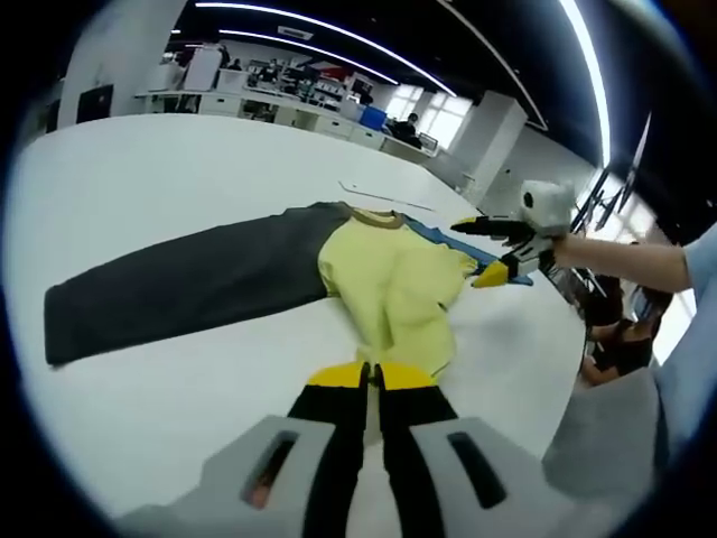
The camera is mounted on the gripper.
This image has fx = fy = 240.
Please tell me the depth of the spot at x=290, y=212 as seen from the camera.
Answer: 31.7 cm
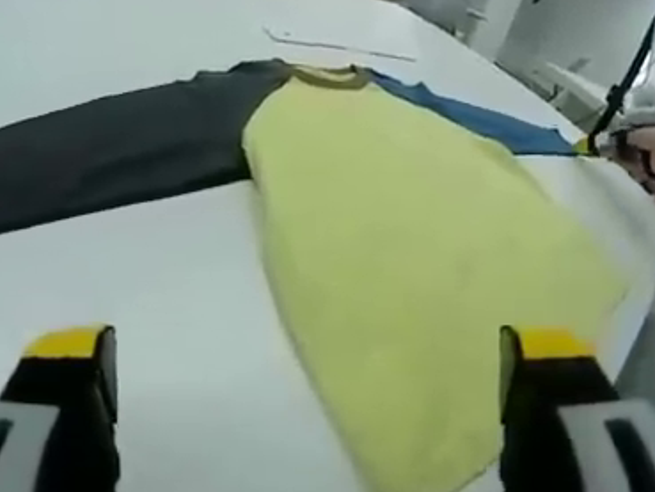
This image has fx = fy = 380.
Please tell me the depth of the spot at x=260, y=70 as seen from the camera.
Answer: 37.1 cm
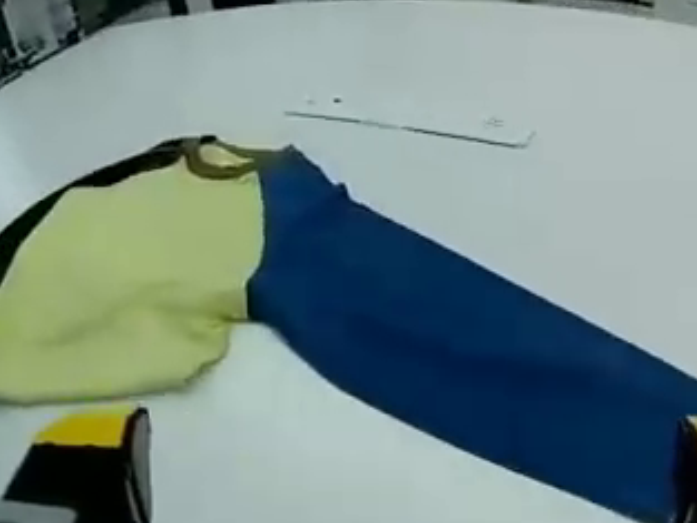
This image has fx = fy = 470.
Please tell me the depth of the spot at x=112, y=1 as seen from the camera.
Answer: 421.2 cm
